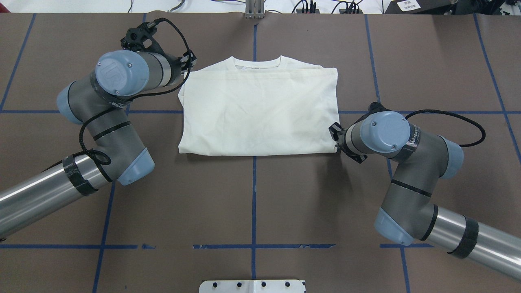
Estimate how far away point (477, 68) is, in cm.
97.4
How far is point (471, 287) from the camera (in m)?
0.73
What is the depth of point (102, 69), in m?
0.48
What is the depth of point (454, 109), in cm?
91.3
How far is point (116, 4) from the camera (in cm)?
119.7
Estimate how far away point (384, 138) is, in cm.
50.8
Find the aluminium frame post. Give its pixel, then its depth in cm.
(254, 9), 99.3 cm
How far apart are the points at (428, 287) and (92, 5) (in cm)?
156.2
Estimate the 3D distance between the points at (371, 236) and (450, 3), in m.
1.01
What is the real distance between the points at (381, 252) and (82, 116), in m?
0.77
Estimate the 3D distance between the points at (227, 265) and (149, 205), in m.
0.27
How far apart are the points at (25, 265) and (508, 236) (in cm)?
107.6
